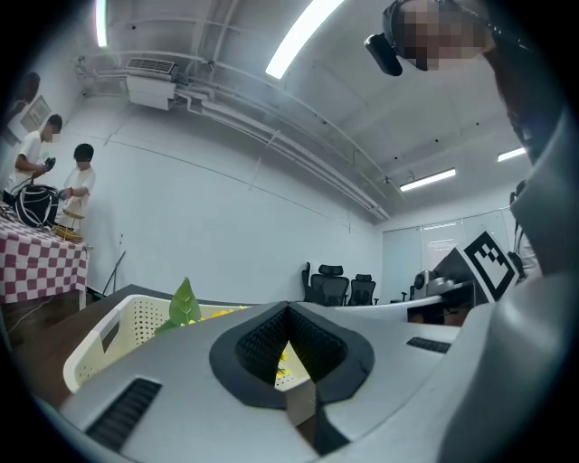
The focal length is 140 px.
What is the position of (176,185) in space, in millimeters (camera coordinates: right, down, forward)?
(-1424, -577, 1414)

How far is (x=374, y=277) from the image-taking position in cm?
307.4

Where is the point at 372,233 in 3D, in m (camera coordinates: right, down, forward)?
(2.401, 0.085, 3.539)

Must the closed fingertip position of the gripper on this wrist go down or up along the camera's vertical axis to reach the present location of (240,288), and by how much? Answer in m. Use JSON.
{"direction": "down", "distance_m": 0.713}

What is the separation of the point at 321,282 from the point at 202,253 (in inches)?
61.55

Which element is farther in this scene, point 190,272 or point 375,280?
point 375,280

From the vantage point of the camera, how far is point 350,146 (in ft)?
8.364

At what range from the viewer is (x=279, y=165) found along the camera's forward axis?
2.258m

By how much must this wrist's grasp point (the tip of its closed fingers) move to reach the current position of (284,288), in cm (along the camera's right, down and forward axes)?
(-6.4, 83.0, 185.9)

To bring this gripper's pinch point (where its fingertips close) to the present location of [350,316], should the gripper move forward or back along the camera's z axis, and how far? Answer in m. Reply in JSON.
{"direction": "back", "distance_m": 0.036}

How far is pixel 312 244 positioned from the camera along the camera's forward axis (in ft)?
7.741

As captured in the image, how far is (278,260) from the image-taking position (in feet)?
6.530

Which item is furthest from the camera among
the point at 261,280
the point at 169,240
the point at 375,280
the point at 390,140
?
the point at 375,280

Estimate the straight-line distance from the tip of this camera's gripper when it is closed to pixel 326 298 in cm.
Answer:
176.1

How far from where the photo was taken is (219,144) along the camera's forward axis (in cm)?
175.5

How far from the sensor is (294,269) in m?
2.103

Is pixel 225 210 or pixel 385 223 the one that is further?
pixel 385 223

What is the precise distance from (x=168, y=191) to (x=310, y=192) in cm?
227.6

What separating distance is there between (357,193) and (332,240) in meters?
1.119

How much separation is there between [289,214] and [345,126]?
207.7 centimetres

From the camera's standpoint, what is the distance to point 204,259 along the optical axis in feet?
4.916

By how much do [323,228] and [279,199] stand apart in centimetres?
102.1

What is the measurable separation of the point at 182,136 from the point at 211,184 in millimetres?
947

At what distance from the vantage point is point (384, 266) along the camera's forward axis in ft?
10.047

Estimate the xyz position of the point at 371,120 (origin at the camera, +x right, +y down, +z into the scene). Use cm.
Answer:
(146.3, -194.4, 178.9)

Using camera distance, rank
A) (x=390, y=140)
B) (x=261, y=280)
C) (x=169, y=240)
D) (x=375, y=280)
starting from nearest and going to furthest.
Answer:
(x=169, y=240) < (x=261, y=280) < (x=390, y=140) < (x=375, y=280)

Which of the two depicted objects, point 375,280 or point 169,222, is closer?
point 169,222
